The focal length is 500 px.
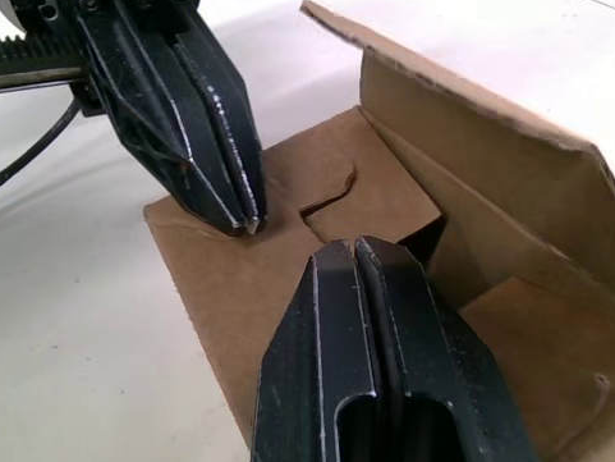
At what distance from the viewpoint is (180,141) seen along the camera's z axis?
10.8cm

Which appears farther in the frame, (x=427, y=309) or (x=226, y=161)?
(x=226, y=161)

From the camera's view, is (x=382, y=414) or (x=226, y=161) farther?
(x=226, y=161)

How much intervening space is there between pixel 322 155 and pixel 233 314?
52mm

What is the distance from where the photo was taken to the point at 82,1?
0.417 ft

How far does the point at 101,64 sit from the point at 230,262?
5.7 centimetres

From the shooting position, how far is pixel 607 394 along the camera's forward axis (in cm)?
7.5

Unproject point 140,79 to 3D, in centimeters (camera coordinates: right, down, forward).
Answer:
(-3.9, -3.5, 11.5)

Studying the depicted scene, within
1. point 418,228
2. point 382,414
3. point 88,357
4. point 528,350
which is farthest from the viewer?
point 88,357

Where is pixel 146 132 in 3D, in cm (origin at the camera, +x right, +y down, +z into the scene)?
(-3.6, -2.2, 11.2)

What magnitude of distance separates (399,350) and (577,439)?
0.033m

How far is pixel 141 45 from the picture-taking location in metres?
0.119

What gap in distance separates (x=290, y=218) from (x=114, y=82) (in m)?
0.051

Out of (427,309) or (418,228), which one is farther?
(418,228)

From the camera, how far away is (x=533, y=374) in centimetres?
8.1

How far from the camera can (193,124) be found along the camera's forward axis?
4.30 inches

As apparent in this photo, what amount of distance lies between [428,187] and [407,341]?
0.067 m

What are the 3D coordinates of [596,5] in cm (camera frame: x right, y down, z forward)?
(16.2, -12.7, 27.7)

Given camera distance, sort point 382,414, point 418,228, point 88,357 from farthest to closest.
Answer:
point 88,357 → point 418,228 → point 382,414

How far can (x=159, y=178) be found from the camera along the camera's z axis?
11.9cm

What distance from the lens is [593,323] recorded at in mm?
84

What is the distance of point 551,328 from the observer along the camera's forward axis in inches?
3.43

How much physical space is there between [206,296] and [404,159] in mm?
61
